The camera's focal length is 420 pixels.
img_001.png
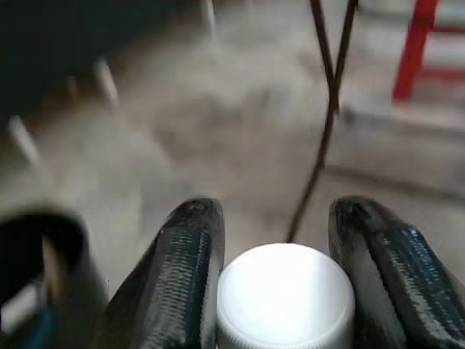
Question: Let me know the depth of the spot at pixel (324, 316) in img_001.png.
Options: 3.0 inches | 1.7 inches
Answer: 3.0 inches

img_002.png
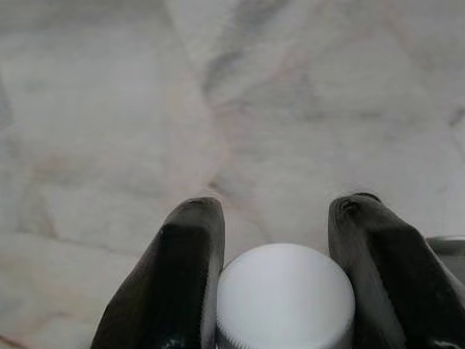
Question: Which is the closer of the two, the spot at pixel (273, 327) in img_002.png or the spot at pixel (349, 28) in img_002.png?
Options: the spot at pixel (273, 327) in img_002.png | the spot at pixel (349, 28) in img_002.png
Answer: the spot at pixel (273, 327) in img_002.png

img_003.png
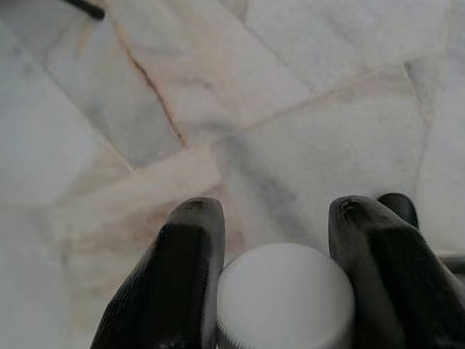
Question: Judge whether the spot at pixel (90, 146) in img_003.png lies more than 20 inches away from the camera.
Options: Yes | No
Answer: Yes

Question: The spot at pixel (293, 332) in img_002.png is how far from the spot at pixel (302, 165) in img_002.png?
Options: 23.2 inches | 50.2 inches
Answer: 23.2 inches

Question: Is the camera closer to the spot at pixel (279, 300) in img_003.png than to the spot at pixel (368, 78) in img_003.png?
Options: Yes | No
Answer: Yes

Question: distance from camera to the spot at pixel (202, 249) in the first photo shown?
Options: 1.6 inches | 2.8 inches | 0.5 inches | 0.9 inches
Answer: 2.8 inches

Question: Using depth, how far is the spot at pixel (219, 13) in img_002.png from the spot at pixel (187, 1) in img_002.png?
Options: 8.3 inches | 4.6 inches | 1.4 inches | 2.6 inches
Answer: 2.6 inches

